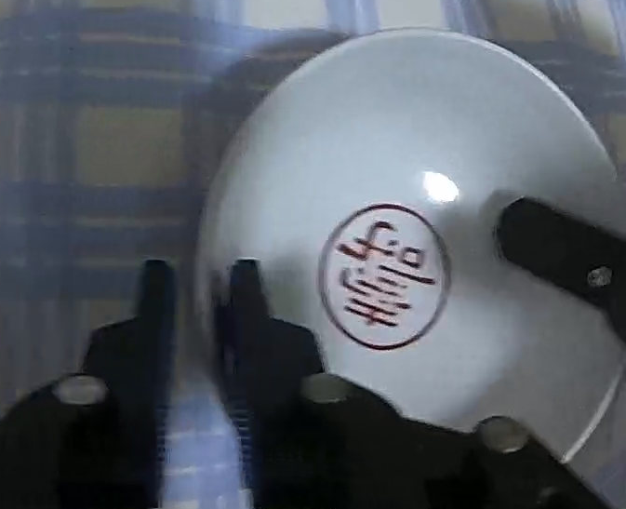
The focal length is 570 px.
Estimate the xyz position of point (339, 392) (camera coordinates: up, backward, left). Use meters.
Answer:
(-0.020, -0.084, -0.004)

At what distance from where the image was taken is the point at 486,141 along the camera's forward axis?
15.5 cm

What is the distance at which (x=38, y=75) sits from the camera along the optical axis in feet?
0.44

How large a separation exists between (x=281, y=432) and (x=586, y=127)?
113 mm

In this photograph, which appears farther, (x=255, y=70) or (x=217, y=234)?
(x=255, y=70)

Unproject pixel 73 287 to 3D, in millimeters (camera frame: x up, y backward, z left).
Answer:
(-10, -135, 59)

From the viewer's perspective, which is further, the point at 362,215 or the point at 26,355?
the point at 362,215

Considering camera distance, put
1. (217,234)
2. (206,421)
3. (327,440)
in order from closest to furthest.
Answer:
(327,440), (217,234), (206,421)

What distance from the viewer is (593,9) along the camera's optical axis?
0.22m

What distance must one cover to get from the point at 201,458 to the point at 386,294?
0.07m

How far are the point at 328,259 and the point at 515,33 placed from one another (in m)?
0.12

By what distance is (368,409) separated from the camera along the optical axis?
8.0 centimetres

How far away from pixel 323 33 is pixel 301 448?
13.4 centimetres

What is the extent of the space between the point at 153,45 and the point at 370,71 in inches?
2.39

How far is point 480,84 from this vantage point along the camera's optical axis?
144 millimetres

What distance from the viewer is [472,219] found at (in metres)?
0.17

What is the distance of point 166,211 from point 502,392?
10.5 centimetres

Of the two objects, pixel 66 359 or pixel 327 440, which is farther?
pixel 66 359

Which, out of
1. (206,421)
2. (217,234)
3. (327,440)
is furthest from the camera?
(206,421)

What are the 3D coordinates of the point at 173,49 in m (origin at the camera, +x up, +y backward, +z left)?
(0.057, -0.149, 0.038)

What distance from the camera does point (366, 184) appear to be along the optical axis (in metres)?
0.16

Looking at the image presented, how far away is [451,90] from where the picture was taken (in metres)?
0.15

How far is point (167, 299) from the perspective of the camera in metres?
0.11
